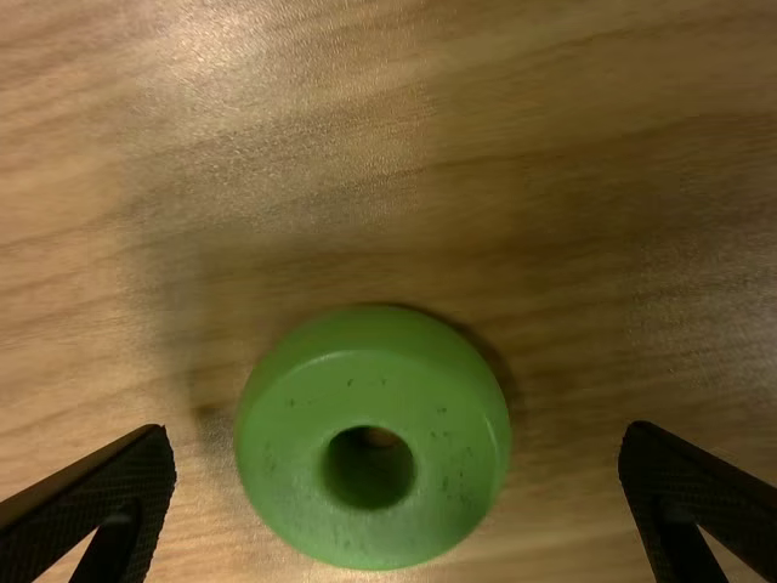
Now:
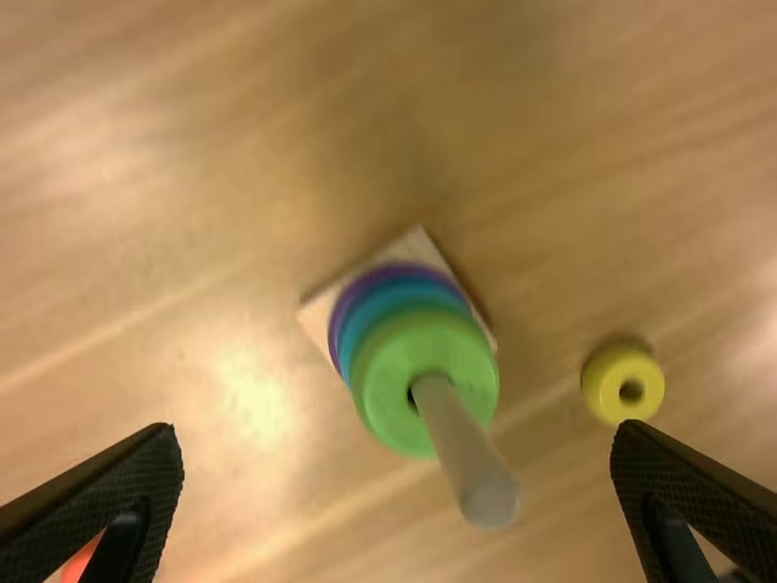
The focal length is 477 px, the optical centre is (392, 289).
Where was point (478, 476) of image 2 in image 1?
moved
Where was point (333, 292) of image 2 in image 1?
out of view
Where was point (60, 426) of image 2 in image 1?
out of view
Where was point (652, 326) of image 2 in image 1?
out of view
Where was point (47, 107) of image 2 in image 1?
out of view
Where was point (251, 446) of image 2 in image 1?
out of view
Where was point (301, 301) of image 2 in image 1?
out of view
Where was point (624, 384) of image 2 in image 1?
out of view
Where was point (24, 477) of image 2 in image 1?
out of view
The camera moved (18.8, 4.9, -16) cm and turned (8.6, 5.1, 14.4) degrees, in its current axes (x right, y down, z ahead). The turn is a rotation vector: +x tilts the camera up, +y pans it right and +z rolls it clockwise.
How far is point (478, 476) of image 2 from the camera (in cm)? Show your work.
In image 1: it moved, so can't triangulate
Depth: about 10.2 cm
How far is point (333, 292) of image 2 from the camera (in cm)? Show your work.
In image 1: out of view, so can't triangulate
Depth: about 25.6 cm
